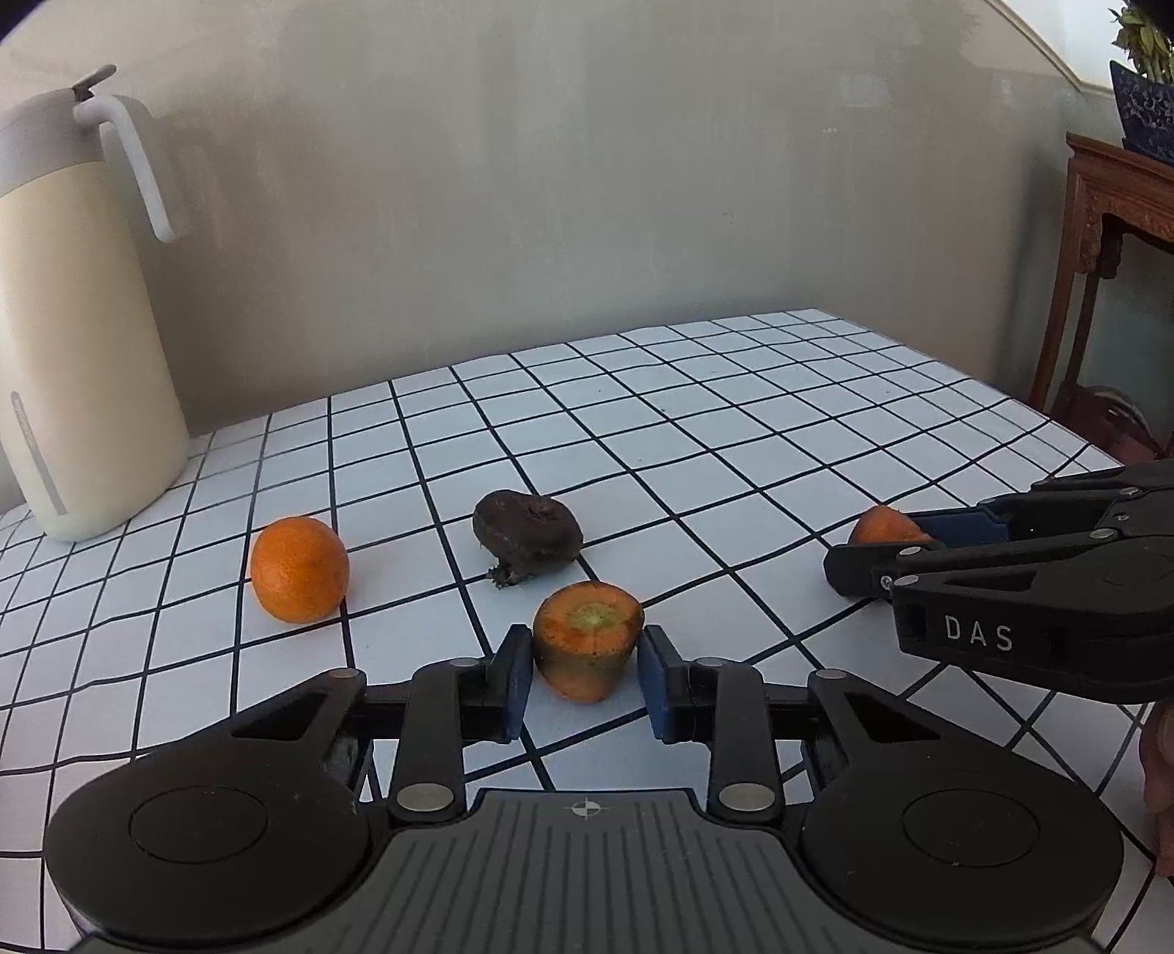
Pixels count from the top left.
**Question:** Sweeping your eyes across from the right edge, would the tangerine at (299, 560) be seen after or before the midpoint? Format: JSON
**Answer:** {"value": "after"}

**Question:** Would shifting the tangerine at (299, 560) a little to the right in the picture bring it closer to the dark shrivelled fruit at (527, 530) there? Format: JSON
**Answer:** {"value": "yes"}

